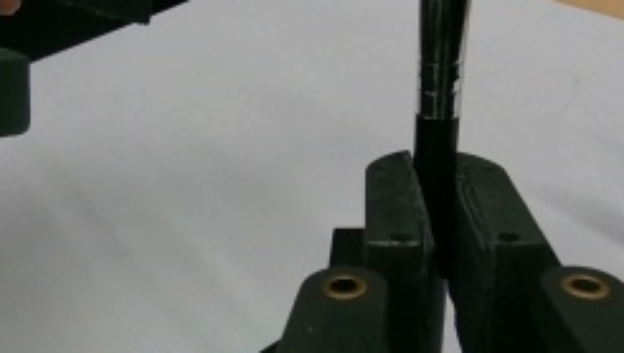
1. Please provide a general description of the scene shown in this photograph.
A dark gripper at the lower right holds a slender, upright black object with a shiny, ringed section above the jaws. The background is mostly a plain, pale grey or white surface, with a tan area at the upper right corner. Other dark parts are partly visible at the upper left, along with what appears to be a small bit of skin at the very edge.
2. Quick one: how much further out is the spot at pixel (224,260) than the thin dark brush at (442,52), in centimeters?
Roughly 20.1cm farther from the camera.
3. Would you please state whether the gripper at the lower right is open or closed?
Closed around an object.
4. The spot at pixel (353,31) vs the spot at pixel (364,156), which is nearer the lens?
the spot at pixel (364,156)
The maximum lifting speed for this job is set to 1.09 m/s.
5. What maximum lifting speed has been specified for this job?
The specified maximum lifting speed is 1.09 m/s.
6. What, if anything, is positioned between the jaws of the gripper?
The gripper is holding a slender, dark object with a shiny, ringed section, which resembles a brush.
